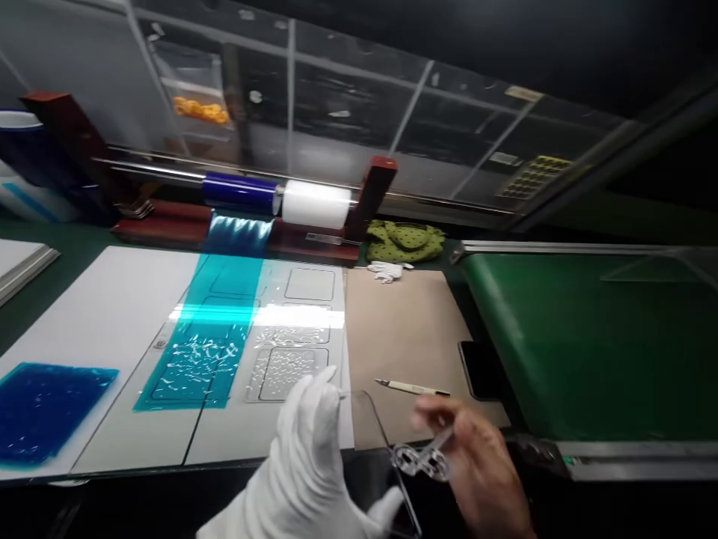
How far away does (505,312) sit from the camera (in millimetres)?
428

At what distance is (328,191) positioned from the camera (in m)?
0.48

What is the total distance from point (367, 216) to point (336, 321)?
328mm

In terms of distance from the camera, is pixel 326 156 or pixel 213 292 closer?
pixel 213 292

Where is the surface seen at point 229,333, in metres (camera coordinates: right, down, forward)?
(-0.255, 0.169, 0.456)

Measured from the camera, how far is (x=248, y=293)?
1.632 ft

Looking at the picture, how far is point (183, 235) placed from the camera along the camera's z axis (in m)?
0.55

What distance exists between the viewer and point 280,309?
52.3cm

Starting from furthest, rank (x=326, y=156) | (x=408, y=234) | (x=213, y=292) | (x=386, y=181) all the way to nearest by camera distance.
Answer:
1. (x=408, y=234)
2. (x=326, y=156)
3. (x=213, y=292)
4. (x=386, y=181)

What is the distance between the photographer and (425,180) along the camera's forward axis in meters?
0.63

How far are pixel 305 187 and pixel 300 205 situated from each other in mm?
47

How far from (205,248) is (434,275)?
2.004ft

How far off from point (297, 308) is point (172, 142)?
0.55 metres

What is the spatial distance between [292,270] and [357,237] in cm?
20.6

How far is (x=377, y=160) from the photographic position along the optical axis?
1.402 ft

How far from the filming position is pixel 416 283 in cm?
66.0

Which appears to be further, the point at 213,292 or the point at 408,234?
the point at 408,234

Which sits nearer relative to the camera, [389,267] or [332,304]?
[332,304]

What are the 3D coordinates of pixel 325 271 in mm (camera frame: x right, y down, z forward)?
(-90, 9, 629)

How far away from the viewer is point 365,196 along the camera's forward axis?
18.70 inches

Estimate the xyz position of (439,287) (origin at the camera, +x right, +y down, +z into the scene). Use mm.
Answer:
(234, 68, 675)

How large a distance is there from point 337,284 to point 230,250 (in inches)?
10.69

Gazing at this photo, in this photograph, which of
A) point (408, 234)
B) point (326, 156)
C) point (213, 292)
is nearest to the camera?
point (213, 292)
